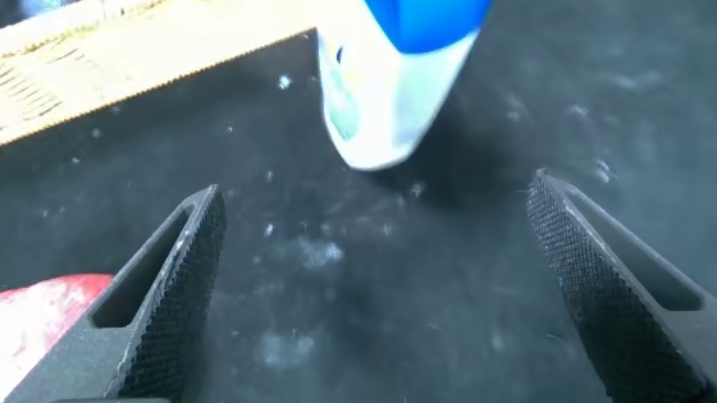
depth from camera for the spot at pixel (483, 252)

Close to 21.5 cm.

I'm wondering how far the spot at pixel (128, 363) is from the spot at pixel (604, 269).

Approximately 9.3 cm.

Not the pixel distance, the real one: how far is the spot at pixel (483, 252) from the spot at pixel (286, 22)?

Just about 15.6 cm.

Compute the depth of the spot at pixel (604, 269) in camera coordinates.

It's roughly 8.8 cm from the lens.

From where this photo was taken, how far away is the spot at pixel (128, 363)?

6.7 cm.

